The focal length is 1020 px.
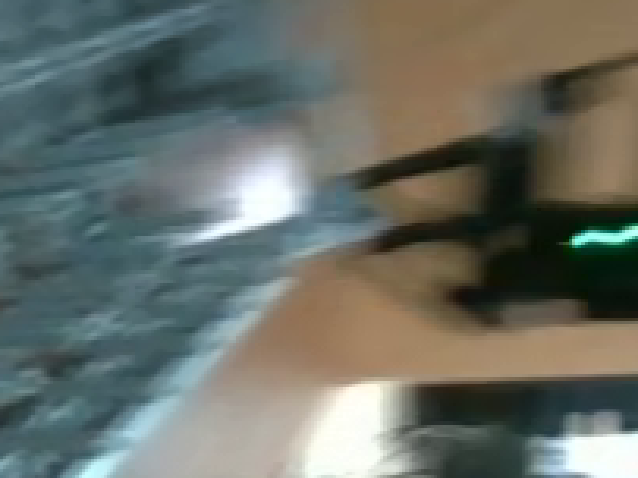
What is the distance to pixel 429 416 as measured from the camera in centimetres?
337.6

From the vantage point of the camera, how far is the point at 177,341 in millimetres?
626

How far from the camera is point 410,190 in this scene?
53.4 centimetres

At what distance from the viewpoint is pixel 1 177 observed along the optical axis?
491 mm

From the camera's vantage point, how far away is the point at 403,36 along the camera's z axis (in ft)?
3.069

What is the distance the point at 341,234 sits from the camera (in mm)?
777

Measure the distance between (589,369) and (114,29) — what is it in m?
0.593

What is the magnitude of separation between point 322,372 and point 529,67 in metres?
0.322

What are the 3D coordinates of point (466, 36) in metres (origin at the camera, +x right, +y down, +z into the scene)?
(0.122, -0.174, 0.923)

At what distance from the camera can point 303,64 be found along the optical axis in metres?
0.741

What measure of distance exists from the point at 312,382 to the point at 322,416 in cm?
4.0

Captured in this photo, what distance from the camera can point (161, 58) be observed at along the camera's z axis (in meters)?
0.660

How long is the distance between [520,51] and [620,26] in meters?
0.079

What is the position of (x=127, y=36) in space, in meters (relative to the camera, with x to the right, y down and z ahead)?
(-0.117, -0.123, 0.614)

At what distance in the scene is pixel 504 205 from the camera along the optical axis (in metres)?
0.522

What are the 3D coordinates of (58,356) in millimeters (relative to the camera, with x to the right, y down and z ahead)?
(-136, 62, 519)

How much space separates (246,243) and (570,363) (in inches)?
16.11

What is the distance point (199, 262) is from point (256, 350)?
14.9 cm
